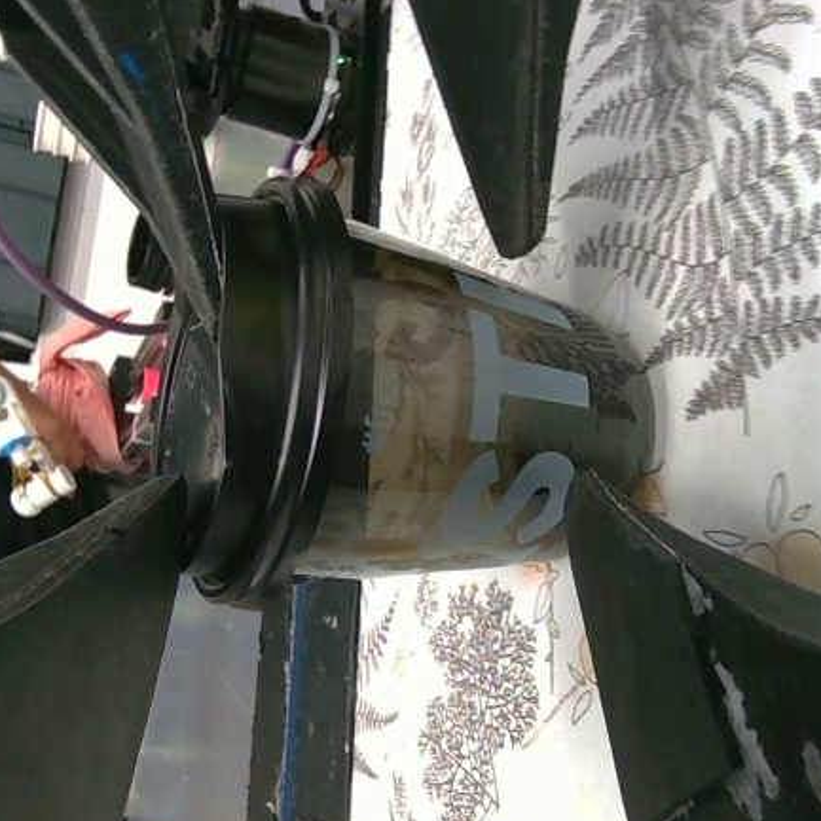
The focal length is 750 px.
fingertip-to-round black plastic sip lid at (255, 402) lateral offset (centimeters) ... left 2.0
